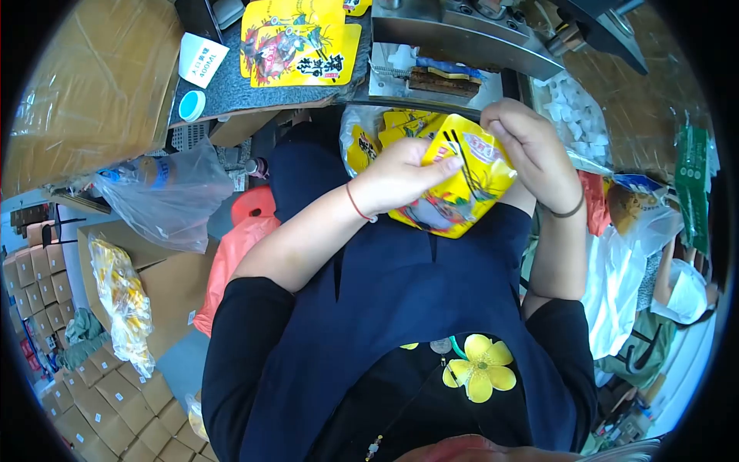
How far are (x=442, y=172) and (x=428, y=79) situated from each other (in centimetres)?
15.0

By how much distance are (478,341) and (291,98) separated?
1.361ft

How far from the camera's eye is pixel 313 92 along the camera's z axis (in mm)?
314

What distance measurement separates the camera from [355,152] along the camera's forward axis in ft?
1.441

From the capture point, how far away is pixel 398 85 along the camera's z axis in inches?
12.09

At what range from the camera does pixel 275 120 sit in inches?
34.72

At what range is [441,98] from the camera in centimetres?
30.5

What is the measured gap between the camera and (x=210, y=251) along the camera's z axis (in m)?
1.083

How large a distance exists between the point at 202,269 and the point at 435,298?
1163mm

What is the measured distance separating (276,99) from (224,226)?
105.8 centimetres

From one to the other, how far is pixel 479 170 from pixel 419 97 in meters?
0.154

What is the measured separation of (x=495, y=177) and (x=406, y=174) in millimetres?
110

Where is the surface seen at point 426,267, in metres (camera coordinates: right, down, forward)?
(0.083, 0.047, 0.305)

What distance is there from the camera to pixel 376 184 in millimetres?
249

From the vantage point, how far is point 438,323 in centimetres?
23.4

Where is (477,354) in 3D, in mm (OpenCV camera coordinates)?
(120, 130, 207)

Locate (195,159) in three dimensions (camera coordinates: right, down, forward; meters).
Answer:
(-0.517, -0.221, 0.576)

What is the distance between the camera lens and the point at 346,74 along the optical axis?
0.294m
